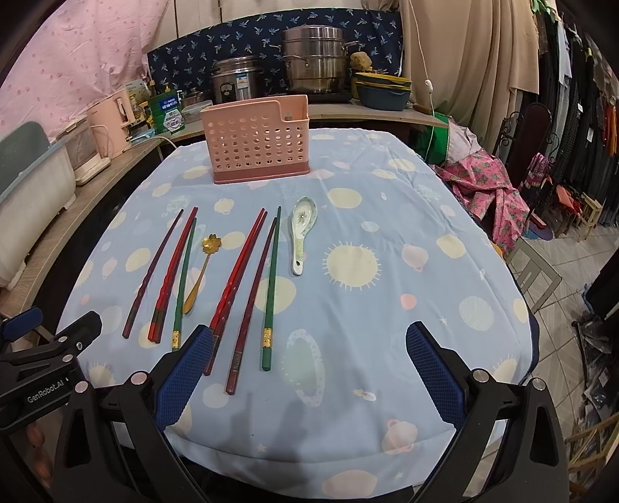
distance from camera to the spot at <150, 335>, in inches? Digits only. 8.2
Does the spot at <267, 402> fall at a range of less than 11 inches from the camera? Yep.
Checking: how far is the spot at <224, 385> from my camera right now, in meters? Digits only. 0.182
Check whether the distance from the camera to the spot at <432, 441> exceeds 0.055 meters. Yep.
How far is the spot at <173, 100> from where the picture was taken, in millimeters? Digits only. 649
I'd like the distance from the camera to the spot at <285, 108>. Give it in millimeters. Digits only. 382
